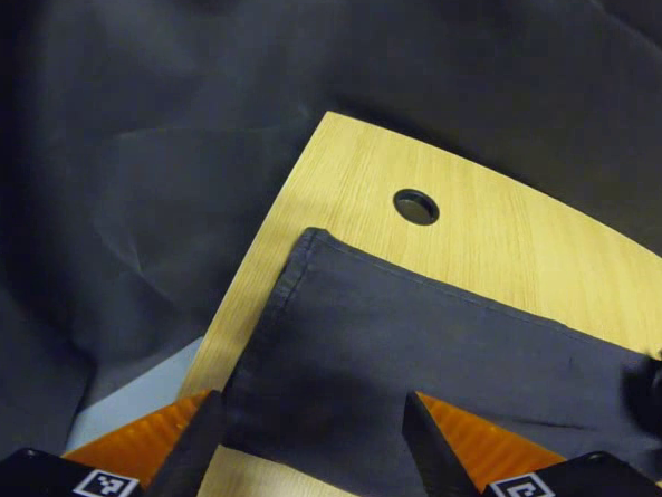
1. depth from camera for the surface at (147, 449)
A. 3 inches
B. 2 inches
A. 3 inches
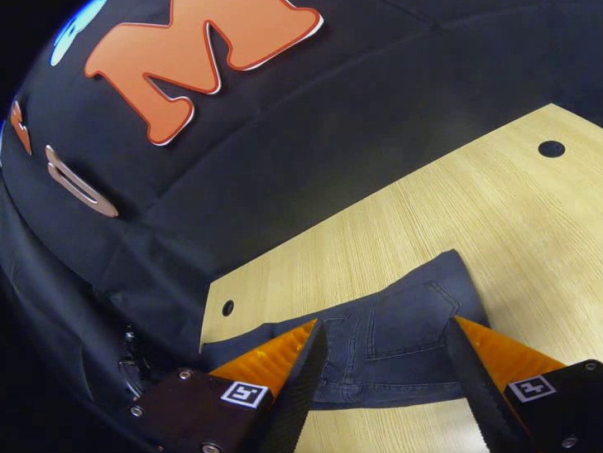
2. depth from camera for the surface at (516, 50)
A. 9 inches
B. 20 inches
A. 9 inches
